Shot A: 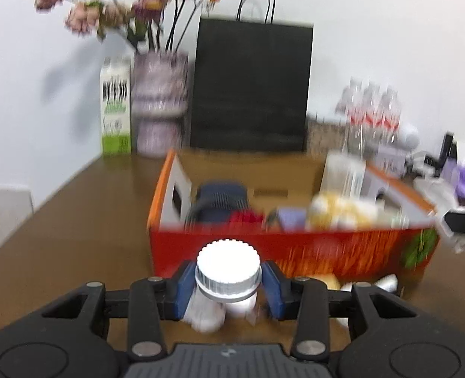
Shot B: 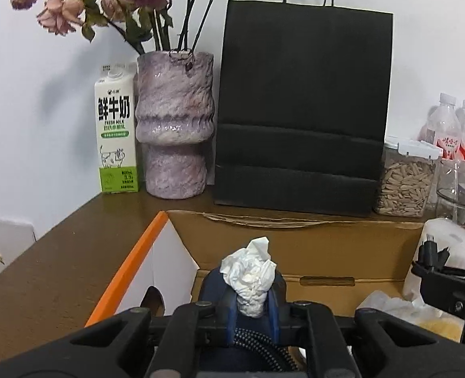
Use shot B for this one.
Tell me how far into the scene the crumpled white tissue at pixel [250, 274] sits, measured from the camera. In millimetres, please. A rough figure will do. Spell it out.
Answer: One hundred twenty-four millimetres
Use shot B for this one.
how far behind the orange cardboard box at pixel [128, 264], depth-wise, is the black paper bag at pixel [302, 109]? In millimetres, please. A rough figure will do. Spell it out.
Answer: Two hundred forty millimetres
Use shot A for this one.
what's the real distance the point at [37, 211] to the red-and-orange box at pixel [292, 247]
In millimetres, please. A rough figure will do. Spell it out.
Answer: Three hundred eighty-one millimetres
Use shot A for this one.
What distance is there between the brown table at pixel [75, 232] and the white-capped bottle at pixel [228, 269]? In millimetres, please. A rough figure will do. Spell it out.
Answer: Two hundred seventy-five millimetres
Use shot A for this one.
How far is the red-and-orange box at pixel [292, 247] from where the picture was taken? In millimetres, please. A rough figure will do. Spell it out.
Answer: Two hundred forty-two millimetres
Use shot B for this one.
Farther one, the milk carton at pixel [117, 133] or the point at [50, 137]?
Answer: The point at [50, 137]
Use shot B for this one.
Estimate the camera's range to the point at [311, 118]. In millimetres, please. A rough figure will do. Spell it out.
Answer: Four hundred twenty-nine millimetres
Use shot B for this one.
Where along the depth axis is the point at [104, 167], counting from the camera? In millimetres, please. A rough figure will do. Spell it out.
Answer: Five hundred fifteen millimetres
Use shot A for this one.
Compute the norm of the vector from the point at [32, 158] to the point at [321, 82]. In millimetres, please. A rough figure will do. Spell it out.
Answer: Nine hundred fourteen millimetres
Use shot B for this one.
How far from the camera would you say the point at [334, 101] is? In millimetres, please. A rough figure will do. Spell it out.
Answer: Four hundred fourteen millimetres
